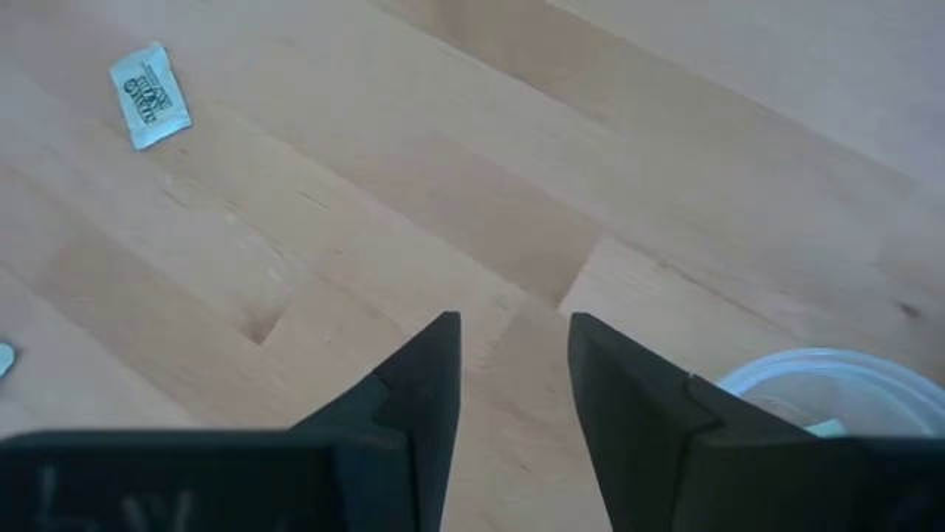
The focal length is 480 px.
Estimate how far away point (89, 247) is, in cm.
26.0
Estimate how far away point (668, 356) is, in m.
0.222
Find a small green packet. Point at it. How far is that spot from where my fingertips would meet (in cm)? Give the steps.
Where the fingertips would meet: at (519, 347), depth ≈ 10.9 cm
Small green packet: at (142, 76), depth ≈ 27.9 cm
Forward = object depth - fingertip depth = 27.9 - 10.9 = 17.0 cm
Right of the fingertips ≈ -20.5 cm
Down from the fingertips ≈ -13.0 cm
Total distance = √(forward² + right² + down²) = √(17.0² + (-20.5)² + (-13.0)²) = 29.6 cm
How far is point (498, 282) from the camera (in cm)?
23.6
